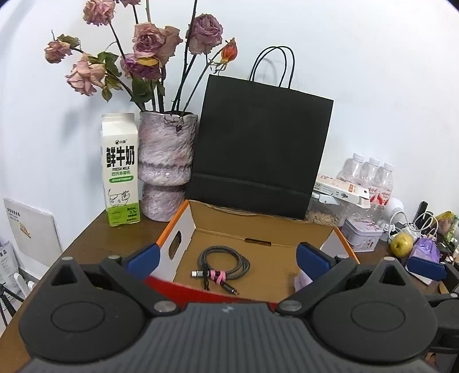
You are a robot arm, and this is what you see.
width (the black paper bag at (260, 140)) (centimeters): 25
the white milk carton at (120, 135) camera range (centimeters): 36
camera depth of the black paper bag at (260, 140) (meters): 0.40
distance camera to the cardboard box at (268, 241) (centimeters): 45
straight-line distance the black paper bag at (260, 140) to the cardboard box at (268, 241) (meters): 0.21
